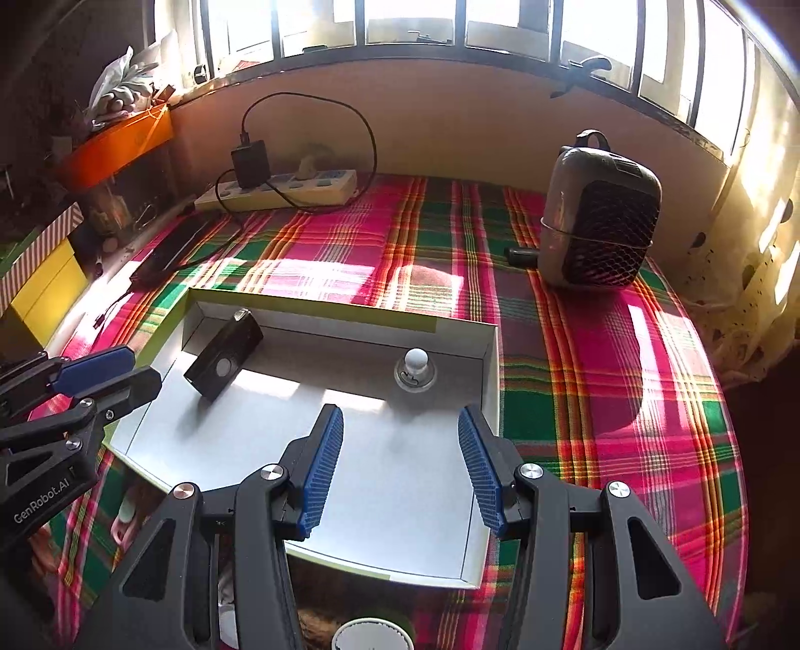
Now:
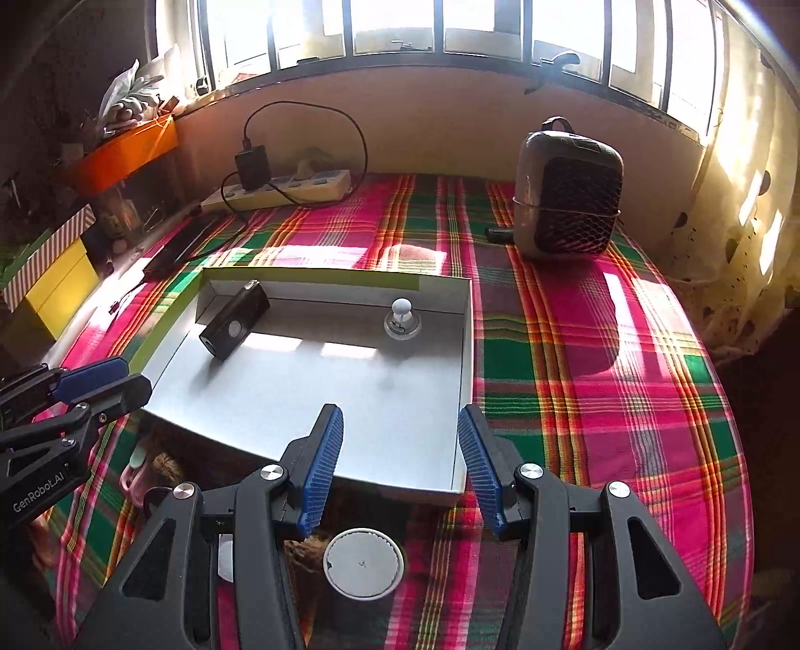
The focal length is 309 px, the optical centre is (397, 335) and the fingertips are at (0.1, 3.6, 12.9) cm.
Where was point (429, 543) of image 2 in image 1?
[437, 618]
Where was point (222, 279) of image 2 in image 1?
[210, 302]
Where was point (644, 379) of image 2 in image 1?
[664, 433]
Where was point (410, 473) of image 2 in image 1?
[418, 555]
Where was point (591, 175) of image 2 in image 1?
[629, 201]
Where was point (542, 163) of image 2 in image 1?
[580, 186]
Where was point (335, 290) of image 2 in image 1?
[338, 326]
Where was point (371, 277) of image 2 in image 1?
[380, 314]
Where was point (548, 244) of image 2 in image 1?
[576, 275]
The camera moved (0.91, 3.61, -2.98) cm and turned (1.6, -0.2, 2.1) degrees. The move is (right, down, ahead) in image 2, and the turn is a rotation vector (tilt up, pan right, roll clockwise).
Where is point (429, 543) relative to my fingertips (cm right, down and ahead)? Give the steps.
Match in image 1: (437, 618)
Lens distortion: too large to triangulate
Depth by eye: about 13.1 cm
Right of the camera: about 1.7 cm
Down from the camera: about 10.6 cm
From the fingertips = (right, down, depth) - fingertips = (1.7, 10.6, 13.1) - (0.1, 3.6, 12.9) = (1.6, 7.0, 0.2) cm
Is that point where the fingertips would close? no
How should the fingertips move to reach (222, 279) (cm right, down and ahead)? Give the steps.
Match in image 1: (210, 302)
Lens distortion: too large to triangulate
Depth by eye: about 25.2 cm
Right of the camera: about -16.4 cm
Down from the camera: about -5.2 cm
From the fingertips = (right, down, depth) - fingertips = (-16.4, -5.2, 25.2) - (0.1, 3.6, 12.9) = (-16.5, -8.8, 12.3) cm
Is that point where the fingertips would close? no
